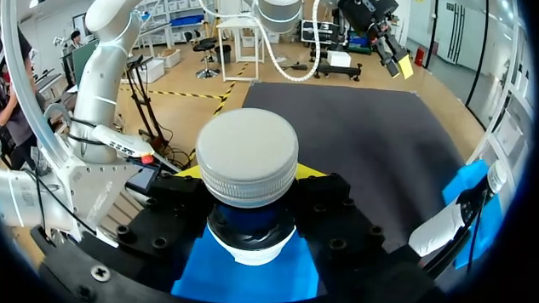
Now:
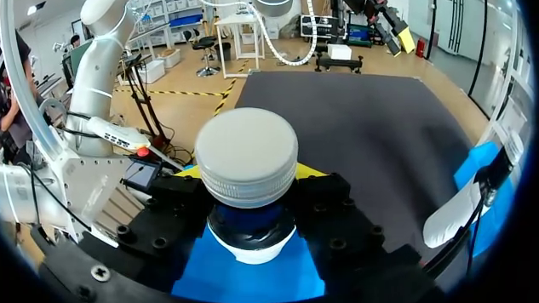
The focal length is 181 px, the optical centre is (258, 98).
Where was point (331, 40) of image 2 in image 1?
[331, 46]
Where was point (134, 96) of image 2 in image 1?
[133, 97]
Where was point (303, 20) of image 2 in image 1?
[304, 25]
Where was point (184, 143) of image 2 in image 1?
[182, 145]
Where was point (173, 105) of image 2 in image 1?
[172, 107]
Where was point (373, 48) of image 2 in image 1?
[372, 55]
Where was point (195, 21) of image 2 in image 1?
[196, 22]
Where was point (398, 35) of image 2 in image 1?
[397, 62]
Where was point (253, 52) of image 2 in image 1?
[253, 55]
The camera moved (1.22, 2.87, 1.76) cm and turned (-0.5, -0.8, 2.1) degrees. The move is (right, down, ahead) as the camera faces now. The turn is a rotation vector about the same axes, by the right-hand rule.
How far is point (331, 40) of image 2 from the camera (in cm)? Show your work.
Same point in image 1: (331, 46)
Lens distortion: too large to triangulate
Estimated depth ≈ 231.5 cm
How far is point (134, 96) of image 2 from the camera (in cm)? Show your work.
Same point in image 1: (133, 97)
Lens distortion: too large to triangulate
Estimated depth ≈ 108.7 cm
